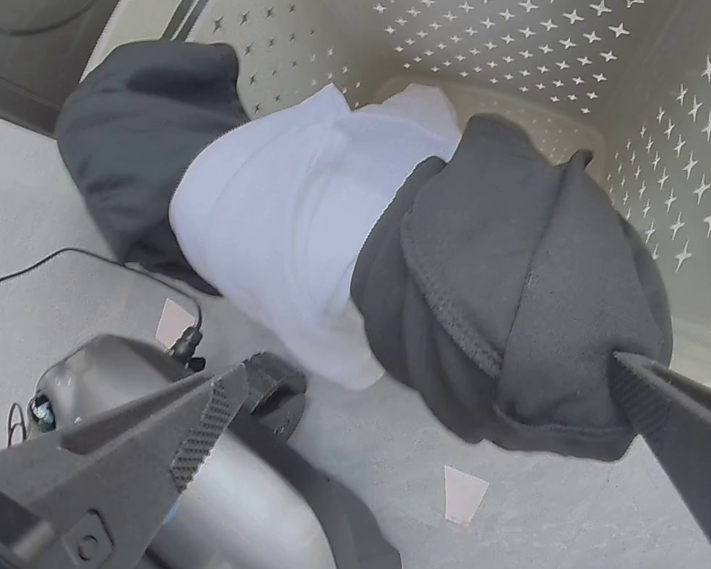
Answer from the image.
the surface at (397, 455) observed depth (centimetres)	46.3
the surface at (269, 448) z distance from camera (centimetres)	33.2
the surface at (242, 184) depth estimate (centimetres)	17.1
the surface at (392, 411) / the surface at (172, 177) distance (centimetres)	37.2
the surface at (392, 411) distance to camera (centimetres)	46.7
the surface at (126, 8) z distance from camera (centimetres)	19.9
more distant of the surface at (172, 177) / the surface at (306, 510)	surface at (306, 510)
